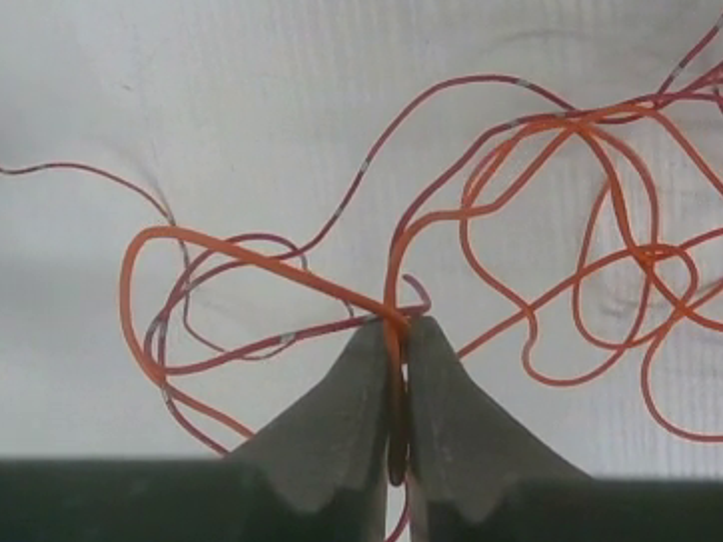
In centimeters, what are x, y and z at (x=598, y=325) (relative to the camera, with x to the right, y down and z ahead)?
(7.7, 1.7, 25.0)

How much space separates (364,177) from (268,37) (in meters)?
0.06

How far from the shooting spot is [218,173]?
0.941 ft

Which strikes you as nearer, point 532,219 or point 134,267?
point 532,219

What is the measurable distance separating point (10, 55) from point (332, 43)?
0.14 meters

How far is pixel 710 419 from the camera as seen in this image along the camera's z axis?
248 mm

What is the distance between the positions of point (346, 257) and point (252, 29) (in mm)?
84

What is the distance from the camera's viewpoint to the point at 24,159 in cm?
32.4

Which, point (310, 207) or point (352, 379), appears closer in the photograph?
point (352, 379)

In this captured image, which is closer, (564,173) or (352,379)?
(352,379)

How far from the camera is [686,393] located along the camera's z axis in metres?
0.25

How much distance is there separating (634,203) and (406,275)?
0.08 metres

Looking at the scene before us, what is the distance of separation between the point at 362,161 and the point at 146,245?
107mm

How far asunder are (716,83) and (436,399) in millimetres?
151

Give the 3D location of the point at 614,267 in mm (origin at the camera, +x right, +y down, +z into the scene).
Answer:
(79, -1, 239)

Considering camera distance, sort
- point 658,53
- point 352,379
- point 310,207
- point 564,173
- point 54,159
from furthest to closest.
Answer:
point 54,159 → point 310,207 → point 564,173 → point 658,53 → point 352,379

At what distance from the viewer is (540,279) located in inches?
9.89

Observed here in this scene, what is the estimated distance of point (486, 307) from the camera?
0.868 ft

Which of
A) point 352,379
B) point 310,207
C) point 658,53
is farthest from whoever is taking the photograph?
point 310,207

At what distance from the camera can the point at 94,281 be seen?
0.34m

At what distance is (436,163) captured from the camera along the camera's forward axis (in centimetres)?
24.9

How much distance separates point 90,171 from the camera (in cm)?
31.2

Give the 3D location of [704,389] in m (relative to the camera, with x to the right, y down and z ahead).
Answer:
(0.110, 0.038, 0.244)
